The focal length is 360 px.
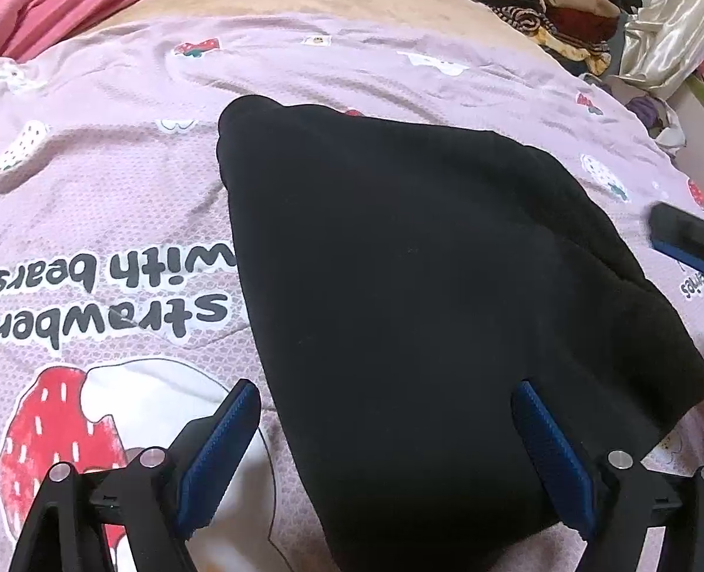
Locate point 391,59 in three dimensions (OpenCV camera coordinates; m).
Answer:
(0.041, -0.270, 0.370)

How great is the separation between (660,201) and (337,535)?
50.7 centimetres

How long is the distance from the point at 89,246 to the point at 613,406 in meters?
0.28

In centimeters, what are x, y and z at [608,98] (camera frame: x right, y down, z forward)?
(49.7, -37.9, 51.1)

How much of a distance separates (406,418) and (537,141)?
0.34 metres

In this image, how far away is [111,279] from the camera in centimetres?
15.9

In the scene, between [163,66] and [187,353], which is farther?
[163,66]

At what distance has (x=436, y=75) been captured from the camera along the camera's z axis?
365mm

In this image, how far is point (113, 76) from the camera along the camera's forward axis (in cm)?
26.2

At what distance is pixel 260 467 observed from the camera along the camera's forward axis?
0.13m

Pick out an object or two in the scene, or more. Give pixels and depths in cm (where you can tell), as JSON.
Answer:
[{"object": "cream curtain", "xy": [673, 23]}, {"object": "black garment", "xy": [415, 299], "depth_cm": 13.3}, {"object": "pink blanket", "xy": [62, 6]}, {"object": "pink strawberry bedsheet", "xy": [91, 182], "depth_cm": 18.8}]

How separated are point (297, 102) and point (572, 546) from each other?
35.4 centimetres

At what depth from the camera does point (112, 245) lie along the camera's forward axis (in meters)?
0.17

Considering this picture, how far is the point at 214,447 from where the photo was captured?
0.08 meters

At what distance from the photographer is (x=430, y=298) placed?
5.29 inches

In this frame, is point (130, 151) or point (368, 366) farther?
point (130, 151)

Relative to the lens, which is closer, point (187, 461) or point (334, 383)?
point (187, 461)

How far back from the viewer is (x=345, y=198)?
0.489 ft
